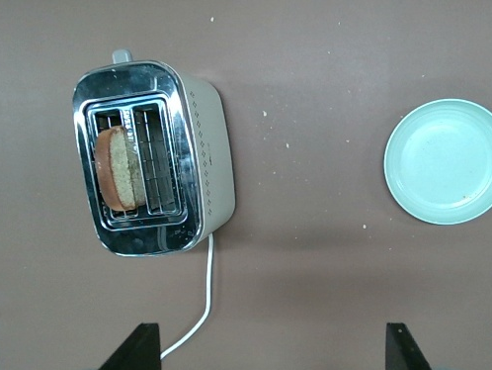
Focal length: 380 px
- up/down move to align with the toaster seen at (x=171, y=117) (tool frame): 12.0 cm up.
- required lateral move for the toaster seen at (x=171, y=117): Left.
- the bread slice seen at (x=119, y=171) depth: 45.2 cm.
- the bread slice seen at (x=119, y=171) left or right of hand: Left.
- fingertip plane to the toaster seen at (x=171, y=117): 31.7 cm.
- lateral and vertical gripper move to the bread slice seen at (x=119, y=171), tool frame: 20.4 cm left and 5.4 cm up.
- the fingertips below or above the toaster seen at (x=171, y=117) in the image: Below.
